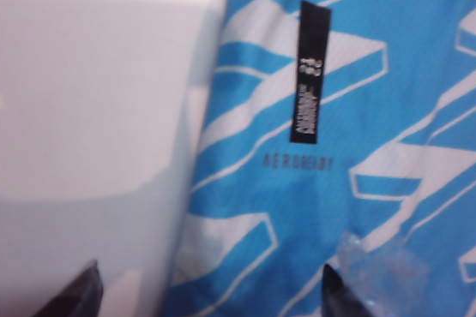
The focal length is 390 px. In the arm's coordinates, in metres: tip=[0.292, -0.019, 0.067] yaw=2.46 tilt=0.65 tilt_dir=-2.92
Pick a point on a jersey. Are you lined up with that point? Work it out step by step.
Jersey: at (370, 132)
Going straight down, the gripper lands at: (174, 239)
Gap right in the image ≈ 0.081 m
Gap up in the image ≈ 0.035 m
Image right, in the arm's axes = (cos(yaw), sin(yaw)) = (cos(2.46), sin(2.46)) = (-0.777, 0.630)
Image up, in the arm's axes = (-sin(yaw), cos(yaw)) = (-0.630, -0.777)
Move = gap right * image right + gap up * image up = 0.081 * (-0.777, 0.630) + 0.035 * (-0.630, -0.777) = (-0.085, 0.024) m
Goal = tip + move = (0.292, -0.019) + (-0.085, 0.024) = (0.207, 0.005) m
Length of the move = sqrt((-0.085)^2 + 0.024^2) = 0.088 m
Lined up (within 0.02 m)? 0.088 >= 0.02, so no
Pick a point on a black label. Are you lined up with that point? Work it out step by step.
Black label: at (311, 71)
Going straight down, the gripper lands at: (174, 239)
Gap right in the image ≈ 0.051 m
Gap up in the image ≈ 0.058 m
Image right, in the arm's axes = (cos(yaw), sin(yaw)) = (cos(2.46), sin(2.46)) = (-0.777, 0.630)
Image up, in the arm's axes = (-sin(yaw), cos(yaw)) = (-0.630, -0.777)
Move = gap right * image right + gap up * image up = 0.051 * (-0.777, 0.630) + 0.058 * (-0.630, -0.777) = (-0.076, -0.013) m
Goal = tip + move = (0.292, -0.019) + (-0.076, -0.013) = (0.216, -0.032) m
Length of the move = sqrt((-0.076)^2 + (-0.013)^2) = 0.077 m
Lined up (within 0.02 m)? 0.077 >= 0.02, so no
